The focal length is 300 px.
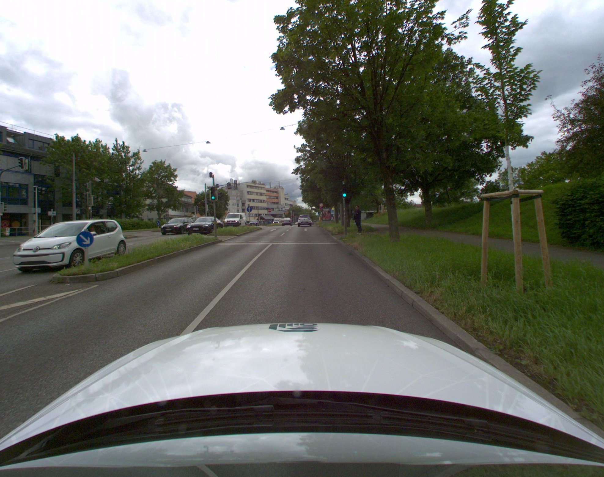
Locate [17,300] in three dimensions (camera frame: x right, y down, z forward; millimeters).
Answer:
(-5236, 1126, 5338)

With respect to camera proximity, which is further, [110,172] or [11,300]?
[110,172]

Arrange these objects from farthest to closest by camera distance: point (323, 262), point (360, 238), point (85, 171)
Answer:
1. point (85, 171)
2. point (360, 238)
3. point (323, 262)

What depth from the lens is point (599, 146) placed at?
10.3m

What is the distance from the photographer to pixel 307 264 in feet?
28.5

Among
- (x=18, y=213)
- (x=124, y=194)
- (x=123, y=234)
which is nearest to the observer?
(x=123, y=234)

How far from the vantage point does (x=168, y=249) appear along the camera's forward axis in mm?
10757

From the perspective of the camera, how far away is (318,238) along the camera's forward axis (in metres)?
18.5

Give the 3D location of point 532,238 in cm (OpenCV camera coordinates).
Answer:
(821, -5, 1102)

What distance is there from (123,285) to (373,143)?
969 centimetres

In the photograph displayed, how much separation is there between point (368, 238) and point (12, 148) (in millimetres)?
46454

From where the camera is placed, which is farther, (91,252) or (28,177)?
(28,177)

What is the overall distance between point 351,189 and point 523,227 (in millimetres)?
11704

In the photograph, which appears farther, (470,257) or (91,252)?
(91,252)

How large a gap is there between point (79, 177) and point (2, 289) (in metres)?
40.8

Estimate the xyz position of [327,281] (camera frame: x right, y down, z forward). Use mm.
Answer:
(536, 895, 6597)

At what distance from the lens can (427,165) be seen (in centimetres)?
1452

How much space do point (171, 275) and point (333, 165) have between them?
1742 cm

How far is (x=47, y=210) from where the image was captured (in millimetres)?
39587

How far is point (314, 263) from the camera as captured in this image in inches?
357

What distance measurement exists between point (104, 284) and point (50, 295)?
934mm

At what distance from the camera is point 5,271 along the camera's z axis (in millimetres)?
8827

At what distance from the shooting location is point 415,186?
21.6m
